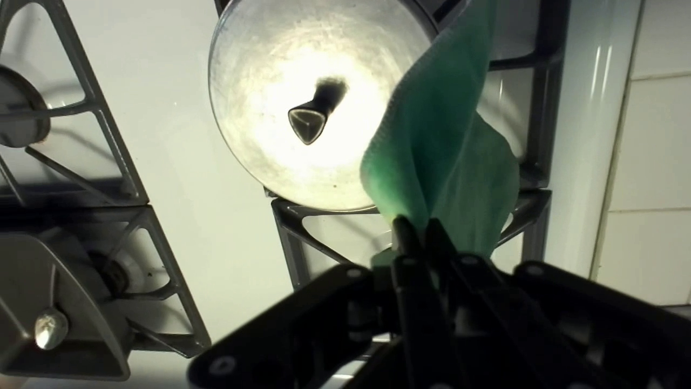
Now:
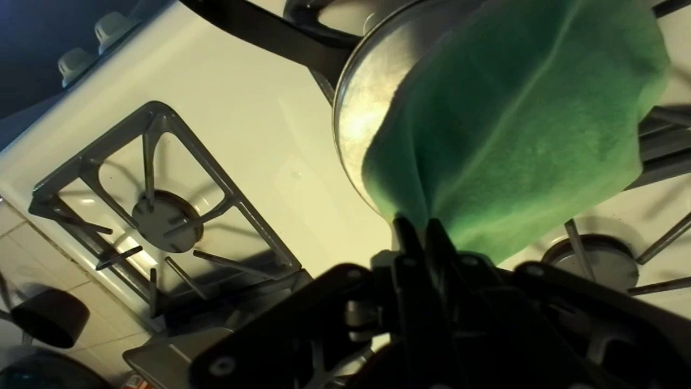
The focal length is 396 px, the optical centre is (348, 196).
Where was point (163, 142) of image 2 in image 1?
[30, 16]
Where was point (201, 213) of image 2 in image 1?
[50, 108]
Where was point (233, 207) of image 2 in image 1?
[90, 113]
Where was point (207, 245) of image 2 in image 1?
[49, 150]
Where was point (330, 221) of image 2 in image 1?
[192, 163]
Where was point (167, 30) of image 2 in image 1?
out of view
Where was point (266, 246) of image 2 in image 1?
[117, 171]
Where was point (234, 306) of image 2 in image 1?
[57, 222]
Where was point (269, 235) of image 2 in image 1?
[123, 159]
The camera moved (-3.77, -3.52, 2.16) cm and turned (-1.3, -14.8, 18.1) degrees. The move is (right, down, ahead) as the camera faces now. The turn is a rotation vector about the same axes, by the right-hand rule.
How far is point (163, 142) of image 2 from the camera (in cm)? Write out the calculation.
Match in image 1: (30, 16)
Lens distortion: small
Without the rotation = (30, 16) rotated by (1.3, 14.8, -18.1) degrees = (136, 112)
Disparity in y = 112 - 142 = -30 px
Pixels from centre = 112 - 196 = -84 px
Depth = (focal length × move down - pixels from centre × move ahead) / disparity = (396 × (-3.52) - (-84) × 2.16) / (-30) = (-1393.92 - (-181.44)) / (-30) = -1212.48 / (-30) = 40.4 cm
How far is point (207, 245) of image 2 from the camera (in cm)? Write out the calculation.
Match in image 1: (49, 150)
Lens distortion: small
Without the rotation = (49, 150) rotated by (1.3, 14.8, -18.1) degrees = (184, 215)
Disparity in y = 215 - 245 = -30 px
Pixels from centre = 215 - 196 = 19 px
Depth = (focal length × move down - pixels from centre × move ahead) / disparity = (396 × (-3.52) - 19 × 2.16) / (-30) = (-1393.92 - 41.04) / (-30) = -1434.96 / (-30) = 47.8 cm
